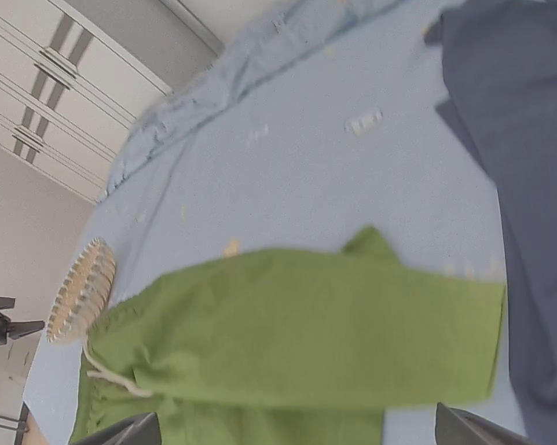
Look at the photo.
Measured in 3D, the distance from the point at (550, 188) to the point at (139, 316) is 432 mm.
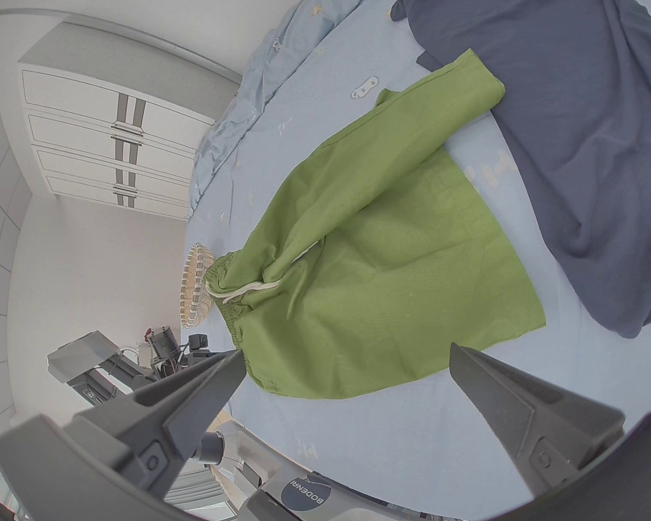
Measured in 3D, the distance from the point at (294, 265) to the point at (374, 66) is 341 mm.
